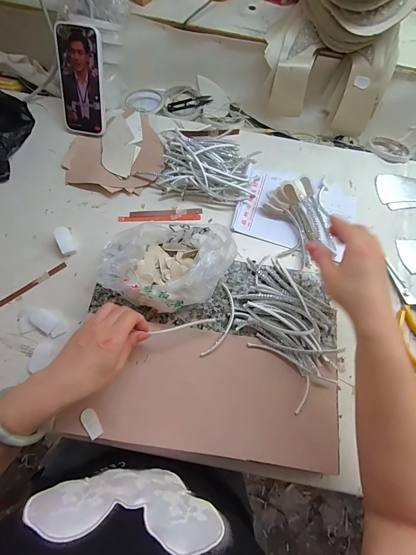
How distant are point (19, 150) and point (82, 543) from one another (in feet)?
2.05

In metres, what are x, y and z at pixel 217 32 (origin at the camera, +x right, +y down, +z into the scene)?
(0.019, -0.489, 0.548)

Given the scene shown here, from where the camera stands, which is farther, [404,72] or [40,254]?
[404,72]

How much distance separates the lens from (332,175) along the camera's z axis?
0.55m

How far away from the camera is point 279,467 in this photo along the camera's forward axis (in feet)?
1.19

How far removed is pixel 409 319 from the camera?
0.45 m

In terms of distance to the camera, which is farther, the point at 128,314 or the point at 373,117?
the point at 373,117

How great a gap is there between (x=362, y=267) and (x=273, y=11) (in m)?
0.61

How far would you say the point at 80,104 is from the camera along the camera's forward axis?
529mm

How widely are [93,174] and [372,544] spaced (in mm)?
645

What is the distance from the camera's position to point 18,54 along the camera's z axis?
61.6 centimetres

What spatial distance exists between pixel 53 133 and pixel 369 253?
61.0cm

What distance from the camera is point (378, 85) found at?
51.7 cm

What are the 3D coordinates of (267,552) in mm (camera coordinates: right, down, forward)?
(197, 906, 904)

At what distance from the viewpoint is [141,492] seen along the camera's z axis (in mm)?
246

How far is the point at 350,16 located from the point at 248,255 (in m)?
0.43

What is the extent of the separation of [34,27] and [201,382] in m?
0.84

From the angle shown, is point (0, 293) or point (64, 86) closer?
point (0, 293)

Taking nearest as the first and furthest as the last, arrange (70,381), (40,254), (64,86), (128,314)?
1. (70,381)
2. (128,314)
3. (40,254)
4. (64,86)

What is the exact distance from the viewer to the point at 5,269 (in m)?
0.46

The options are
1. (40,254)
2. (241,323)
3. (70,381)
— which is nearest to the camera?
(70,381)

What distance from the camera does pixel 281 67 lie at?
51.5 cm

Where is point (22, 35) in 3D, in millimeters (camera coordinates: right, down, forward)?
(-419, -544, 616)
